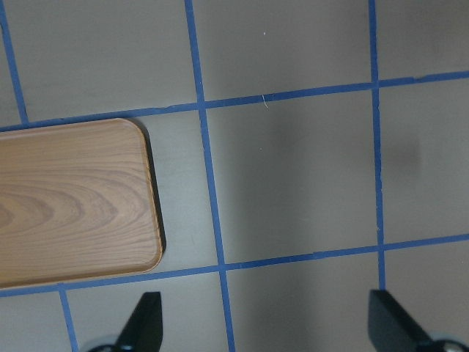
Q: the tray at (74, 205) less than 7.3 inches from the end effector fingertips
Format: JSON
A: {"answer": false}
